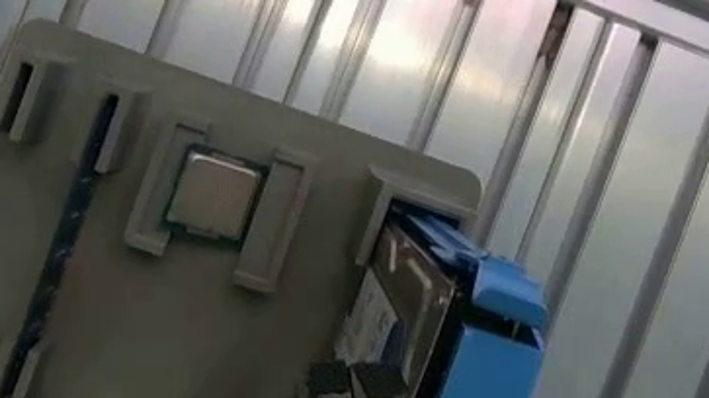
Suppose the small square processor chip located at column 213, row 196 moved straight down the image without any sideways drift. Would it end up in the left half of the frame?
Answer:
yes
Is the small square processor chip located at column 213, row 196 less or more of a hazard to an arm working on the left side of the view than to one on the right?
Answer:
more
